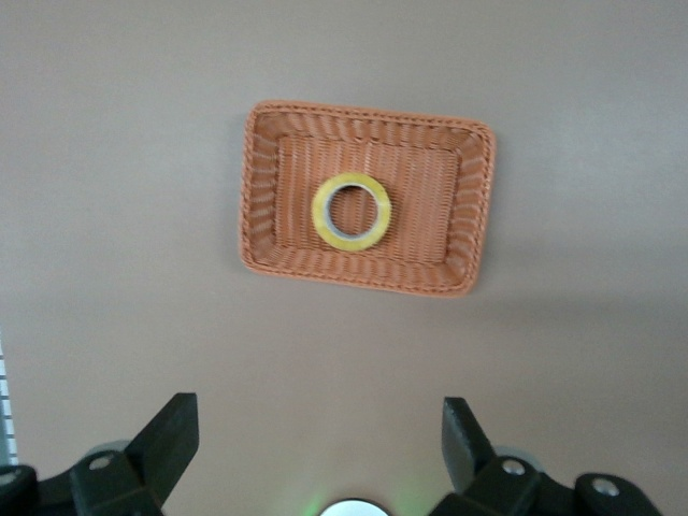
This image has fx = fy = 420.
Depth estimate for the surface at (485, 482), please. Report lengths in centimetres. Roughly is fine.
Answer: Its depth is about 10 centimetres.
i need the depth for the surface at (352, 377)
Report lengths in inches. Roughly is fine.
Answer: Roughly 27 inches.
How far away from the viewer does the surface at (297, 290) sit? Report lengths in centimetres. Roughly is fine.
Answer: Approximately 68 centimetres.
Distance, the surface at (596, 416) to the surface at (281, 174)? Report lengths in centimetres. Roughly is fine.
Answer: ~63 centimetres
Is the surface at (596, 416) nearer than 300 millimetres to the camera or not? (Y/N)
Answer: N.
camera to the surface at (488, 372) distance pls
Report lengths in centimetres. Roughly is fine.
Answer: Maybe 67 centimetres.
